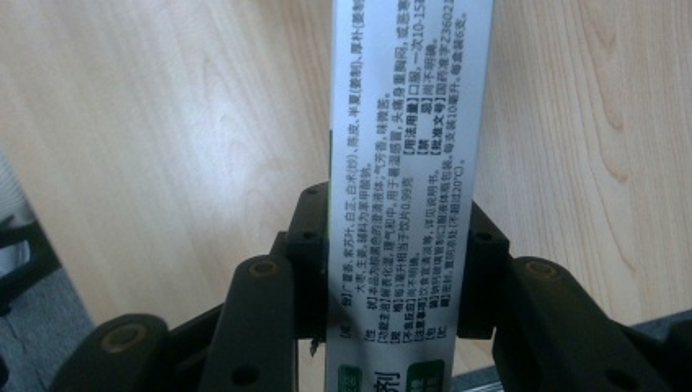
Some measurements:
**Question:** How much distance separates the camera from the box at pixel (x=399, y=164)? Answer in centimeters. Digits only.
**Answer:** 6.9

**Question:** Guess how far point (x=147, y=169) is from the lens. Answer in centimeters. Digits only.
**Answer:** 20.6

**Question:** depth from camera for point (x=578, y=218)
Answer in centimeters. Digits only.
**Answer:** 22.8

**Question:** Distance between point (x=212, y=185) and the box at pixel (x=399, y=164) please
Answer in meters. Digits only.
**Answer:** 0.167

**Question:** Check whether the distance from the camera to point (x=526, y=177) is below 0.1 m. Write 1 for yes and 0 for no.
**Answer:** 0

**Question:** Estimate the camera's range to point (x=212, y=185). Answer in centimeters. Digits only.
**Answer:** 21.0

